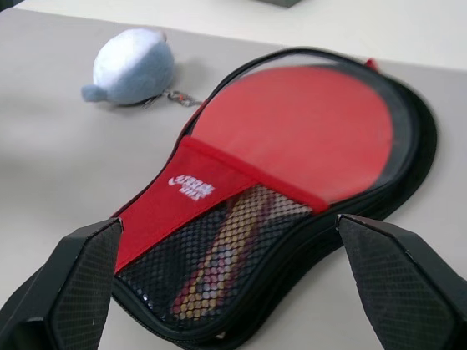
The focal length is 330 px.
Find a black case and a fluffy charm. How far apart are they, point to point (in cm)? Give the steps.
Black case: at (289, 248), depth ≈ 20.2 cm
Fluffy charm: at (134, 66), depth ≈ 30.6 cm
Gap across the image ≈ 19.2 cm
Depth gap = 30.6 − 20.2 = 10.4 cm
Distance = √(gap across the image² + depth gap²) = √(19.2² + 10.4²) = 21.8 cm
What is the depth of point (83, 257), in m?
0.07
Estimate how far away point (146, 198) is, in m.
0.24
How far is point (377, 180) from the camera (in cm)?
22.6
